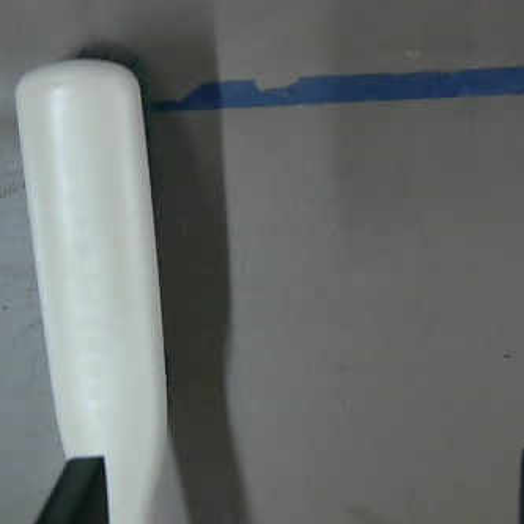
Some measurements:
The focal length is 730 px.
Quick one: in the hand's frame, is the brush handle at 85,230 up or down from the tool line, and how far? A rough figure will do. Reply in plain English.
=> The TCP, moving up or down in the gripper's frame to center on the brush handle at 85,230, needs to go 0.04 m up.
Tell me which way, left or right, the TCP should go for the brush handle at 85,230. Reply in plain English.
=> To center on the brush handle at 85,230, the arm must translate left.
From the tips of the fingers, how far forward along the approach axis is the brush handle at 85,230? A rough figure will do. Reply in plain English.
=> In the pointing direction, the distance still to close between the jaws and the brush handle at 85,230 is 0.08 m.
